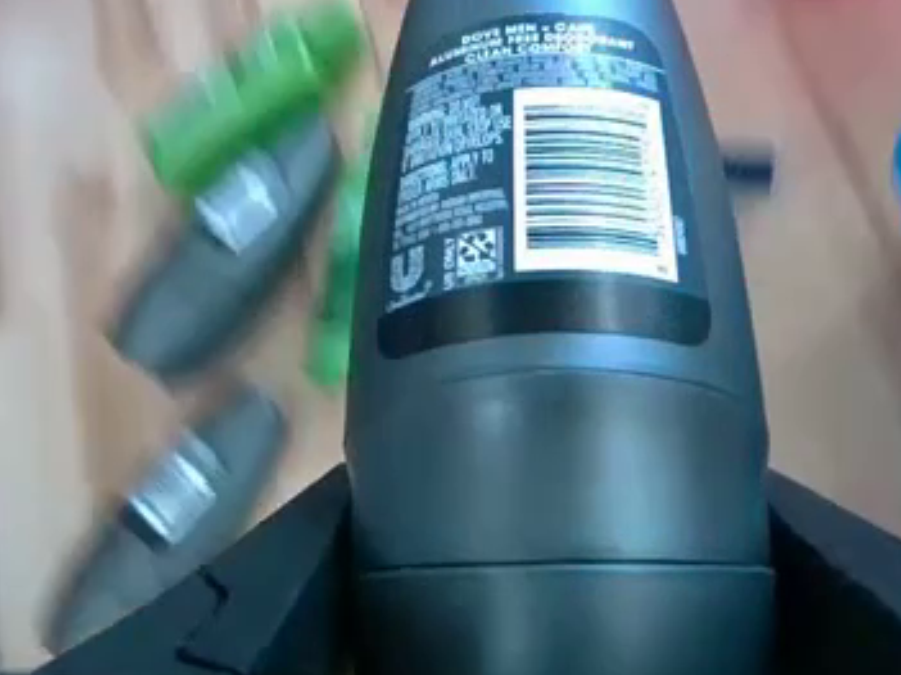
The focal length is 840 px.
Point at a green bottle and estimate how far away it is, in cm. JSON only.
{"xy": [268, 85], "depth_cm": 32.1}
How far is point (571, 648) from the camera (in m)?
0.064
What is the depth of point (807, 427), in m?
0.242
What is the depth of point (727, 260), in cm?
8.0
